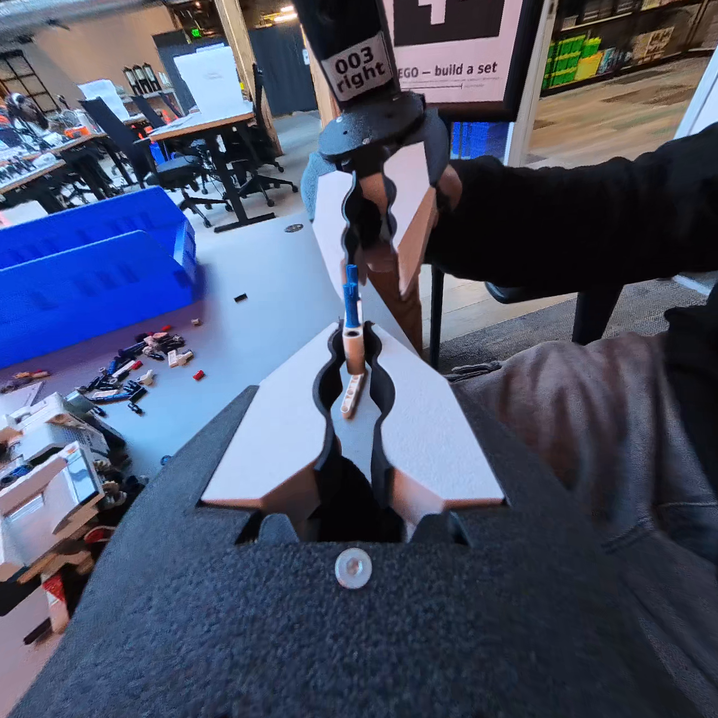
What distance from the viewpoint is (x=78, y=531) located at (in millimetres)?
157

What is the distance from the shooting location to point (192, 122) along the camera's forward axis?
239.5cm

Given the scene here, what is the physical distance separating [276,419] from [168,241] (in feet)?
1.82

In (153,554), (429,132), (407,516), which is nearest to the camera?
(153,554)

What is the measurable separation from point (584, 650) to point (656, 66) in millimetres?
7790

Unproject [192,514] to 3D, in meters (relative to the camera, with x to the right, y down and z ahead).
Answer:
(-0.034, 0.032, 0.061)

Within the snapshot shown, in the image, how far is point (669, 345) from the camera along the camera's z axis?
308mm

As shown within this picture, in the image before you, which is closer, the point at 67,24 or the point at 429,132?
the point at 429,132

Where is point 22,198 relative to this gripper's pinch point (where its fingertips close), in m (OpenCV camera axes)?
(-2.790, -1.316, 2.343)

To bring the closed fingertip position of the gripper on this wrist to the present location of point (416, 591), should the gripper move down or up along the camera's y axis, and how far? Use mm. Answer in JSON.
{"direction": "down", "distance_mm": 51}

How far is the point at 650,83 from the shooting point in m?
3.92

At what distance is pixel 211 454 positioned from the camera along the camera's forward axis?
7.4 centimetres

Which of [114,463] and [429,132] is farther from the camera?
[114,463]

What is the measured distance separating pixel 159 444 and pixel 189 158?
329.4cm

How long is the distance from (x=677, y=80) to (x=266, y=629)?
21.383 feet

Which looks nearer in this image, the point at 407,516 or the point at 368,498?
the point at 407,516

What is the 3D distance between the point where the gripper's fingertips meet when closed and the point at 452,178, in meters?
0.18

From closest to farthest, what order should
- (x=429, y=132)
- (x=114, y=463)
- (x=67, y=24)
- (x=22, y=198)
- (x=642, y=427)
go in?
1. (x=429, y=132)
2. (x=114, y=463)
3. (x=642, y=427)
4. (x=22, y=198)
5. (x=67, y=24)

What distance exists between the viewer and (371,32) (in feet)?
0.56

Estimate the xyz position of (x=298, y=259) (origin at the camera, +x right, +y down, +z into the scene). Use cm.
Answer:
(-8.8, -14.6, 44.2)

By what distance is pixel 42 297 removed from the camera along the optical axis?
32.8cm

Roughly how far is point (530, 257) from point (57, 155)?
4551 millimetres

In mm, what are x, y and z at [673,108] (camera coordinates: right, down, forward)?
(3195, -2549, 3062)

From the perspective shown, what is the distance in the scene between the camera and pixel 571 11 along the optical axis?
391.4 cm

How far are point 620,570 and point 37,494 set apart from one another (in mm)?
437

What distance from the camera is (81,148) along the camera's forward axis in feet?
11.51

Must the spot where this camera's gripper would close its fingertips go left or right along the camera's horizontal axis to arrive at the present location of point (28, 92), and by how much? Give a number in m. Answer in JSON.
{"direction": "left", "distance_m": 5.327}
